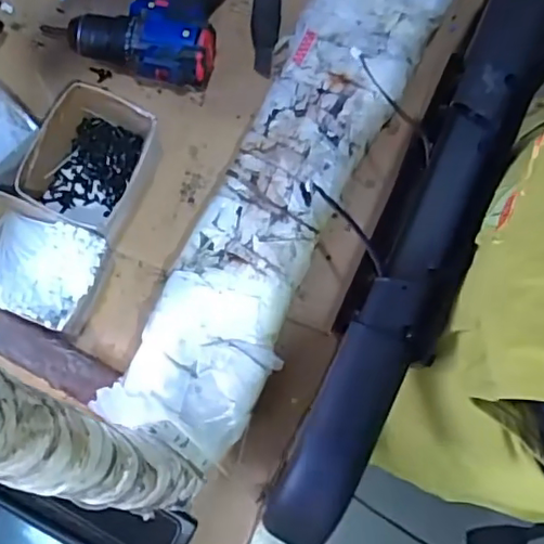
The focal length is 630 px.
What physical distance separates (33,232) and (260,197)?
207mm

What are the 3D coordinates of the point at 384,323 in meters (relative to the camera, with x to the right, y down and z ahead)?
(0.073, 0.035, 0.457)

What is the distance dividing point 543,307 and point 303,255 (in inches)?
11.82

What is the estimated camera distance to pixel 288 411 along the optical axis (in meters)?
0.592

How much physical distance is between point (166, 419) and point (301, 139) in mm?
277

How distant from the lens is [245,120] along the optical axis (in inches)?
25.05

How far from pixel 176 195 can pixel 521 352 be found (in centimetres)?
39.6

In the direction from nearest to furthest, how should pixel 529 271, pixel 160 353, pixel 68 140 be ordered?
pixel 529 271 < pixel 160 353 < pixel 68 140

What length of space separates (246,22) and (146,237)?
0.260 metres

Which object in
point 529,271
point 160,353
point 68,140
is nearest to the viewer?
point 529,271

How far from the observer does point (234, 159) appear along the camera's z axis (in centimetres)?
61.8

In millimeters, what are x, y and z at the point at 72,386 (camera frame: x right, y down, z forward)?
(-183, 102, 551)

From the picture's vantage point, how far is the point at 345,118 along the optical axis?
0.590 metres

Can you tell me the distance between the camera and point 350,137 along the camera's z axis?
587mm

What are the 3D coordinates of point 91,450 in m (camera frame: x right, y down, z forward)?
(-0.104, 0.100, 0.350)

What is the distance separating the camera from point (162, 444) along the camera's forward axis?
0.493m

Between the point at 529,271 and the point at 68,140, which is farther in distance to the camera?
the point at 68,140

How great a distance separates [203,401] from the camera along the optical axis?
51.4 cm

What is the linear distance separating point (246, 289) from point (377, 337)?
0.456ft

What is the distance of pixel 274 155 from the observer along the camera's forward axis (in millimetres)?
586

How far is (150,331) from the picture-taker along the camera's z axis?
0.537 m

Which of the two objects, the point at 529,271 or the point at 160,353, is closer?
the point at 529,271
